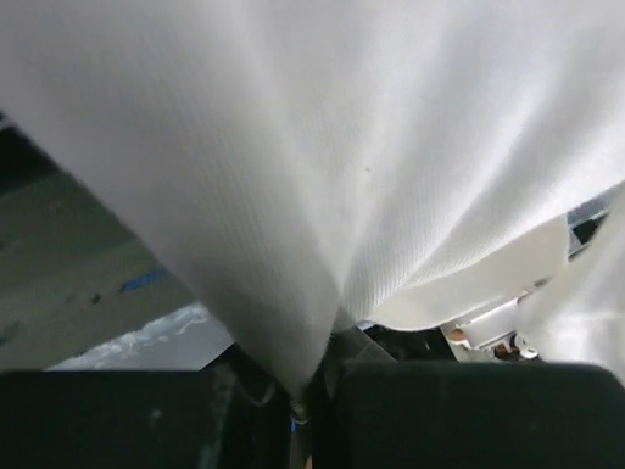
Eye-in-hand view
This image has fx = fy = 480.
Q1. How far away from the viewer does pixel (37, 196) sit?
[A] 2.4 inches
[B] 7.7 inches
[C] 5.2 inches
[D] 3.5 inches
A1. D

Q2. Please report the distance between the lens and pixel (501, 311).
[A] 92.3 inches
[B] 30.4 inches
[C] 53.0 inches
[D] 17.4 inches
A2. B

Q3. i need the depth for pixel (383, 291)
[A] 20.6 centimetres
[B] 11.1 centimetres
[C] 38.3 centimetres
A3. B

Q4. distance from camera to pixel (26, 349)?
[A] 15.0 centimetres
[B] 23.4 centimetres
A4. A

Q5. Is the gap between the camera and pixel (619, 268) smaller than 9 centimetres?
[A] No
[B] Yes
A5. A

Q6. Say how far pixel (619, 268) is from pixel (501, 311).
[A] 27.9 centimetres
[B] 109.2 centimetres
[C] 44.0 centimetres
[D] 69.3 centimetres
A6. D

